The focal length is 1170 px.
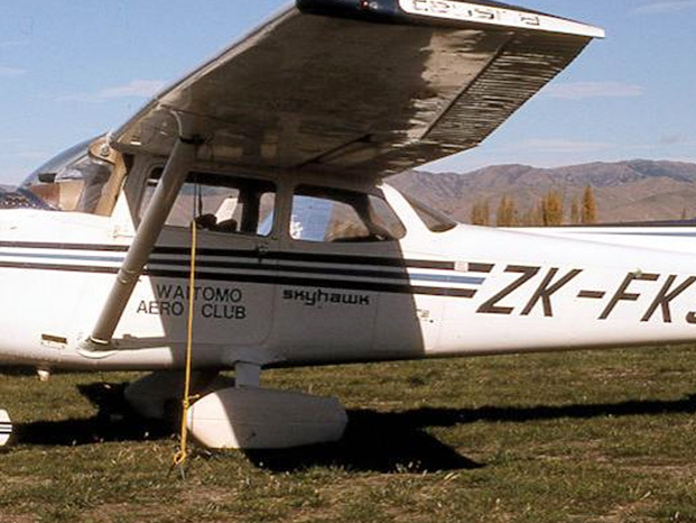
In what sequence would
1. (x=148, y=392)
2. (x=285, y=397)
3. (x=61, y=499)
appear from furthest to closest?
1. (x=148, y=392)
2. (x=285, y=397)
3. (x=61, y=499)

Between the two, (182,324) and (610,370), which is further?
(610,370)

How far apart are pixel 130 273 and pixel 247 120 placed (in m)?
1.25

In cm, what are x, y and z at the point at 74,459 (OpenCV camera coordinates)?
(-179, 130, 782)

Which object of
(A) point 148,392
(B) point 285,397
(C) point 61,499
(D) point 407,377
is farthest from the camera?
(D) point 407,377

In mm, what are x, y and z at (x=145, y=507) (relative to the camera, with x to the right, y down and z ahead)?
(-1102, 1340, 6463)

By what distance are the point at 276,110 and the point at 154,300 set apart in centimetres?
189

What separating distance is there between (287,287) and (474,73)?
8.97 ft

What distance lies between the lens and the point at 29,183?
8.29 meters

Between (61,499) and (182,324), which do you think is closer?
(61,499)

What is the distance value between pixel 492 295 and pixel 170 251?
2.36 metres

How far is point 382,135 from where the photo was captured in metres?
7.42

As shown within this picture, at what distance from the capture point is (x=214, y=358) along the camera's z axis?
8.21 metres

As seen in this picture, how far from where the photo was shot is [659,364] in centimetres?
1308

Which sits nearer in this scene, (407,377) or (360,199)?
(360,199)

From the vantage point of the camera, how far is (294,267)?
27.0 ft

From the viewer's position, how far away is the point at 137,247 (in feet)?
24.1

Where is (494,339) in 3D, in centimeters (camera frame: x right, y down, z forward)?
(109, 58, 870)

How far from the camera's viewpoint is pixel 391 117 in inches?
275

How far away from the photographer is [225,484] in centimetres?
701

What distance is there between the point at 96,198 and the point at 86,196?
7 centimetres

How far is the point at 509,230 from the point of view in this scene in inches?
349

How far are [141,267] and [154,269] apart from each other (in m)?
0.63
